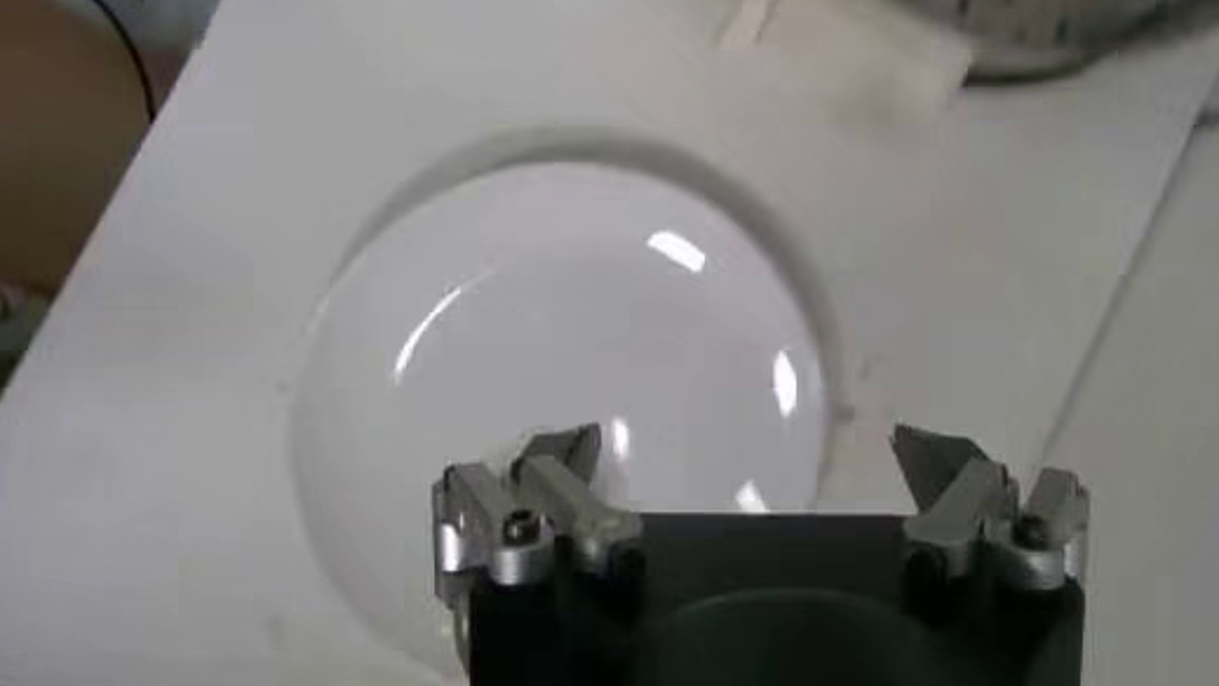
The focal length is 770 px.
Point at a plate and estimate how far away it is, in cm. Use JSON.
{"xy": [553, 365], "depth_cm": 46.4}
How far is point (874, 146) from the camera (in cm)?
50.4
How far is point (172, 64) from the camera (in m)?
0.911
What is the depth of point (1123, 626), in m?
0.446
